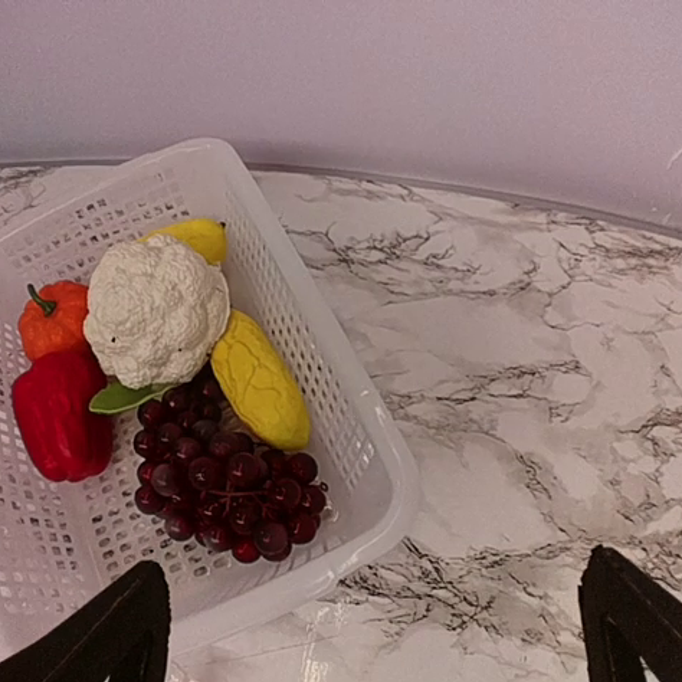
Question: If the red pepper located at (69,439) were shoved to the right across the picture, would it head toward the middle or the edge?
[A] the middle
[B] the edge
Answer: A

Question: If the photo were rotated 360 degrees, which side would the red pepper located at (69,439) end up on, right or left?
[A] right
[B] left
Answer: B

